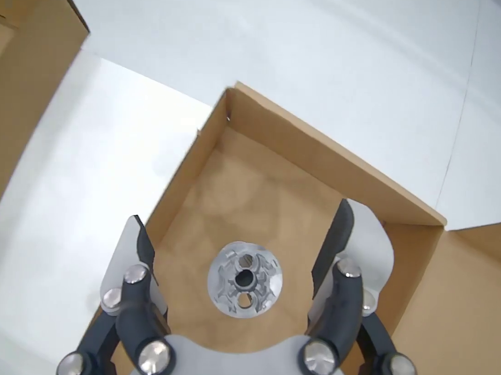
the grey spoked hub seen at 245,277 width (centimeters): 5.7
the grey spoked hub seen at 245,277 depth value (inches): 6.6
